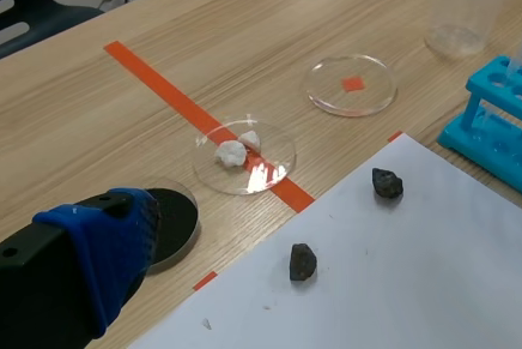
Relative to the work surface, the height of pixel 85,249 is 23.5 centimeters.
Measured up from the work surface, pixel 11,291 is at 24.5 centimeters.
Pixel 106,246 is 23.1 centimeters above the work surface.
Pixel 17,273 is 24.5 centimeters above the work surface.
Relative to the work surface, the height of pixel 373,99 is 0.0 centimeters.
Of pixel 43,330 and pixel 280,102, pixel 43,330 is higher.
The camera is 30.9 centimeters above the work surface.
